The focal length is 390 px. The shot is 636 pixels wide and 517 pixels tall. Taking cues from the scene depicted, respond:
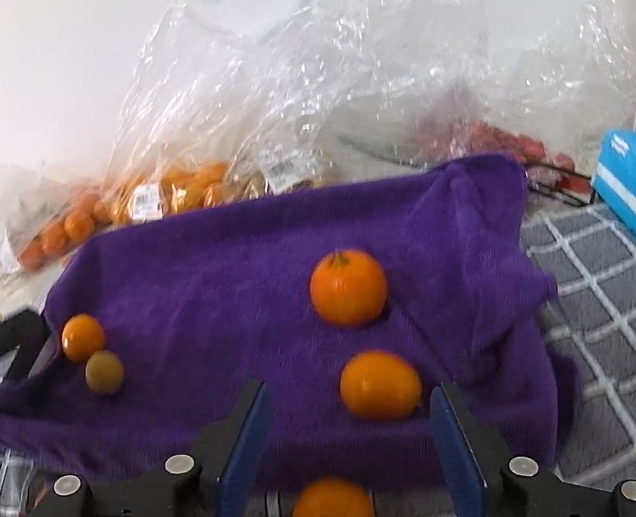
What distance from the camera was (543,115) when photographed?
32.3 centimetres

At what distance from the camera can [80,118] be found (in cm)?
43.0

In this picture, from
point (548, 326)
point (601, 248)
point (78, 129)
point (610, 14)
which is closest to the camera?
point (548, 326)

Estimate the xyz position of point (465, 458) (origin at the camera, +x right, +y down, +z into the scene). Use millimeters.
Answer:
(32, 44, 73)

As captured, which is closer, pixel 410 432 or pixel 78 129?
pixel 410 432

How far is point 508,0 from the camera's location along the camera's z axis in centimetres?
33.6

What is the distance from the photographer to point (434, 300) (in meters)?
0.221

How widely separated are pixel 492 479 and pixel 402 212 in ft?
0.779

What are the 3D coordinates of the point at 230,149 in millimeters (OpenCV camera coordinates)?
(-91, -113, 388)

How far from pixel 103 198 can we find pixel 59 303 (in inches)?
7.37

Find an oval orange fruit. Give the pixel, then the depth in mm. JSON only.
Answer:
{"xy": [379, 385], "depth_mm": 156}

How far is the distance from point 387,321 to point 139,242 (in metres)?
0.227

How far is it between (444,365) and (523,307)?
4.9 cm

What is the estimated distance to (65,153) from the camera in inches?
17.94

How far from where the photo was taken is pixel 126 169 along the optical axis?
39.3 cm

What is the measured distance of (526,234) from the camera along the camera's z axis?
0.252 metres

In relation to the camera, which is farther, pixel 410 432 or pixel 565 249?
pixel 565 249

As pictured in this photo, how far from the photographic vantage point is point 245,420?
0.295ft
